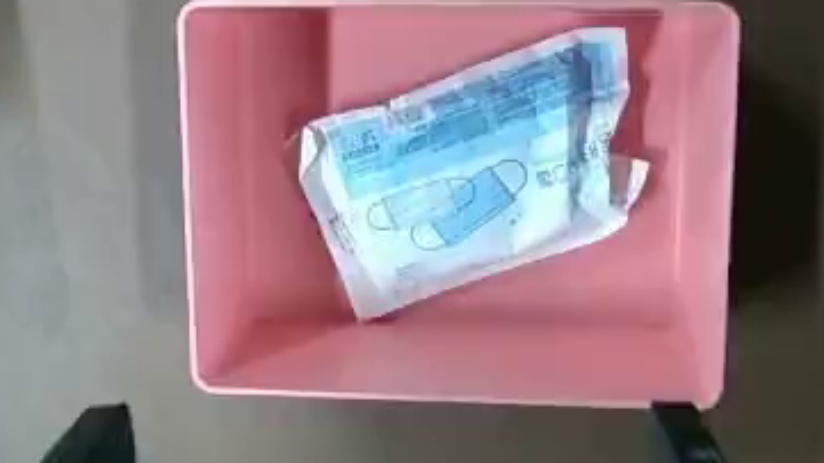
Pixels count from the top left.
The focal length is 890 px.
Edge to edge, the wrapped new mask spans 13.5 centimeters.
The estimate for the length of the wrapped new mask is 21.2 centimeters.
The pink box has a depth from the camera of 54.0 centimeters.
